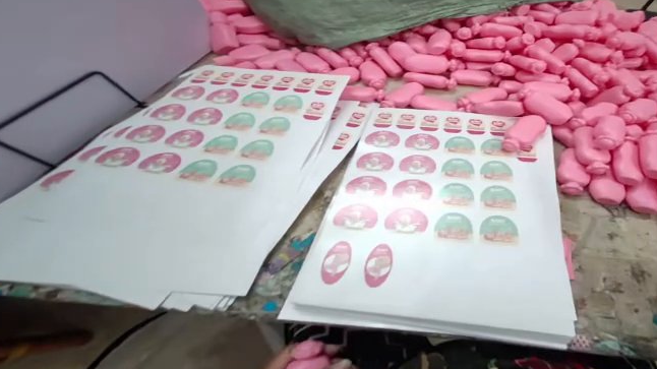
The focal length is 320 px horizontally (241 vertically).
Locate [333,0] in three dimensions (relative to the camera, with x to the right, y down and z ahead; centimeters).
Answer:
(-0.2, -39.0, 49.0)

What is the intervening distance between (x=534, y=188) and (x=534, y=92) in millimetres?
189

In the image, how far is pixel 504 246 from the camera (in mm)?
309

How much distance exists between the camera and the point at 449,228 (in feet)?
1.099

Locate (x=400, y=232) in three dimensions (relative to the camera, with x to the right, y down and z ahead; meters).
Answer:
(0.074, 0.068, 0.348)

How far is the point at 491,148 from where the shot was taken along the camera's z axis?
378mm

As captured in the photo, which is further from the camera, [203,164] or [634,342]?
[203,164]

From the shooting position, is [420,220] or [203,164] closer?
[420,220]

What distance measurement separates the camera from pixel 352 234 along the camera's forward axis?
1.175ft

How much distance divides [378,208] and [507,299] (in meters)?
0.171

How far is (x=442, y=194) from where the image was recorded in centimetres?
36.0

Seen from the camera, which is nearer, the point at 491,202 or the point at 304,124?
the point at 491,202

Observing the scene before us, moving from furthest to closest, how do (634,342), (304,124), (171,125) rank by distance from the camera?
(171,125) > (304,124) > (634,342)

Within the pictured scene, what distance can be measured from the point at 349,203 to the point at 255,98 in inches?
10.19

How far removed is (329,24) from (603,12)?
474 millimetres

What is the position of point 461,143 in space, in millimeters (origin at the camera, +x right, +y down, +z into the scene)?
(168, -68, 394)

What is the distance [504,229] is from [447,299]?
104 mm

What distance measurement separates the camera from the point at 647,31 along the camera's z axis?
15.90 inches

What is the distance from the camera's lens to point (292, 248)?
39.1cm

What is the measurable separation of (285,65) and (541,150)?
18.28 inches

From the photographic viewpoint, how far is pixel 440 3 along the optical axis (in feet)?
1.502

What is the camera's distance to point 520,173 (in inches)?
13.72

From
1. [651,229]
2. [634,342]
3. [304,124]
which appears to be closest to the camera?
[634,342]
